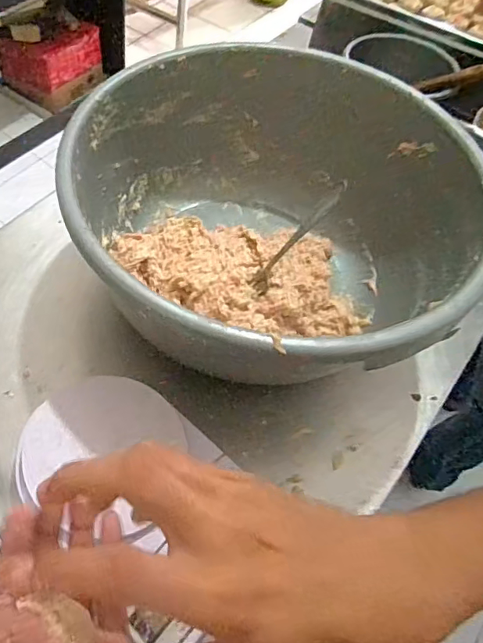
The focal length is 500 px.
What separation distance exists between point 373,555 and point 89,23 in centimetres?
221.0

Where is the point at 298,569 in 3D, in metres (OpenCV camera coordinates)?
(0.020, 0.101, 0.217)

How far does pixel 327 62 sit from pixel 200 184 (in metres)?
0.193

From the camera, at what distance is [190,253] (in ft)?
1.712

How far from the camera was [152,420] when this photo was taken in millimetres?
418

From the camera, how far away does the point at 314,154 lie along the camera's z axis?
0.623 metres

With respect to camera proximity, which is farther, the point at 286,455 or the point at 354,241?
the point at 354,241

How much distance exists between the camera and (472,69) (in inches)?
29.16

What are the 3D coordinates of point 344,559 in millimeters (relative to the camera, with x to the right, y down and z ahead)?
(40, 104, 235)

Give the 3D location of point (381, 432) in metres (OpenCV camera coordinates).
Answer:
(0.124, 0.105, 0.518)

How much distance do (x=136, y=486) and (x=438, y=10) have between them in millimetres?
1075

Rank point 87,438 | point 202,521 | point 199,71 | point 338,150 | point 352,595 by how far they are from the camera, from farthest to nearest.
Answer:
point 338,150 → point 199,71 → point 87,438 → point 352,595 → point 202,521

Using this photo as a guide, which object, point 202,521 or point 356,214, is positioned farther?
point 356,214

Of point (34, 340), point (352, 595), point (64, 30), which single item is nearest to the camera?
point (352, 595)

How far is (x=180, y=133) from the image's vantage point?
0.586 meters

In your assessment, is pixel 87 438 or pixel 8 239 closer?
pixel 87 438

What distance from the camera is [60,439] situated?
0.400m

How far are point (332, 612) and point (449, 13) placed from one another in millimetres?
1098

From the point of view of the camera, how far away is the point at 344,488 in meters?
0.476

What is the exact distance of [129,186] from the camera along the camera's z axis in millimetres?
562

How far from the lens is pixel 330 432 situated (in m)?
0.505

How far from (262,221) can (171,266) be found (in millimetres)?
175

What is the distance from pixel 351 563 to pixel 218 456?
21.5 centimetres
